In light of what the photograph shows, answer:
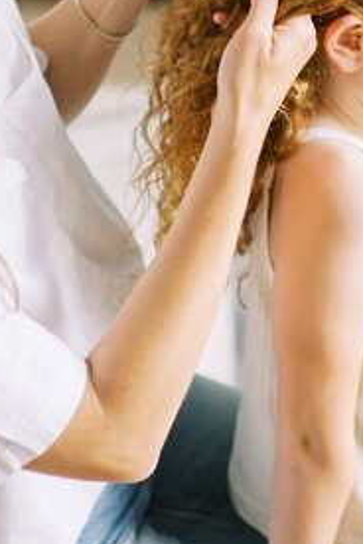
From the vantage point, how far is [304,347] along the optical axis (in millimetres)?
978

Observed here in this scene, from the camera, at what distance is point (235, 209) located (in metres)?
0.87

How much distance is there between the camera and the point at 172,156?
109cm

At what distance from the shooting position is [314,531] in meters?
1.03

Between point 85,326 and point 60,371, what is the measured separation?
178 millimetres

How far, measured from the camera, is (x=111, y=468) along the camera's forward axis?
0.88 m

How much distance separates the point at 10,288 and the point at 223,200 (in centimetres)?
17

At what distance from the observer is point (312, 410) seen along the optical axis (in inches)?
39.0

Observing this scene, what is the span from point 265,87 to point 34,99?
28cm

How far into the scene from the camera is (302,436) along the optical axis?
100 centimetres

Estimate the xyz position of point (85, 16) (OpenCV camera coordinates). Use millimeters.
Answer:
(-86, -229, 1192)

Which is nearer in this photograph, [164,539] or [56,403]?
[56,403]

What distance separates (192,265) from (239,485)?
38 cm

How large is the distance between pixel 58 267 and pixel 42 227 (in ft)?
0.11

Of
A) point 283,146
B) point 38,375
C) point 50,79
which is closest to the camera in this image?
point 38,375

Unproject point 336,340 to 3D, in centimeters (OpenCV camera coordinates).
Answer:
(11, 5, 97)

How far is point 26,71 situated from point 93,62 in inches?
4.1

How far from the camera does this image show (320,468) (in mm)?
1007

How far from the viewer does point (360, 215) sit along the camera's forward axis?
960mm

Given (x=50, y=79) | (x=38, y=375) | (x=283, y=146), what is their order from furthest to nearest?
(x=50, y=79) > (x=283, y=146) > (x=38, y=375)

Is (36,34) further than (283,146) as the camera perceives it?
Yes

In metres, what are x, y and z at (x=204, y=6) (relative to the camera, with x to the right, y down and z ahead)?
(0.02, -0.21, 1.05)

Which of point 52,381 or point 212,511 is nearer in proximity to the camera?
point 52,381
